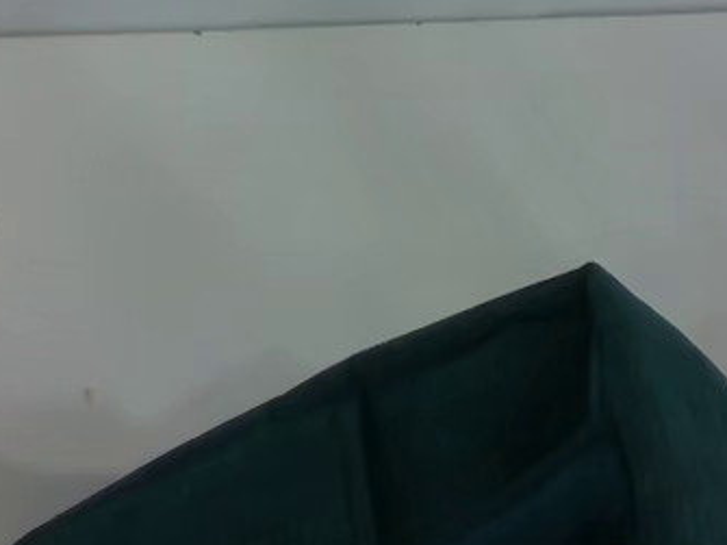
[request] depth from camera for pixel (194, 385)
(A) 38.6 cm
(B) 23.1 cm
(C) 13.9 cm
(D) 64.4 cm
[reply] A
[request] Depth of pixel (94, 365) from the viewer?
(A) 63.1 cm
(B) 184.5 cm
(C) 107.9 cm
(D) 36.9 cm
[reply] D
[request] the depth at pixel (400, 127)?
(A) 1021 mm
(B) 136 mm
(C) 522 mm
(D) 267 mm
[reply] C
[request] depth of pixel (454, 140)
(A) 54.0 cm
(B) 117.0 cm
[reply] A
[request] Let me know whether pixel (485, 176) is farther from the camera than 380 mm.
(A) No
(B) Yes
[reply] B
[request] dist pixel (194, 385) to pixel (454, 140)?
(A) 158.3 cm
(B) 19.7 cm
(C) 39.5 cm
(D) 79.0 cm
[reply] B
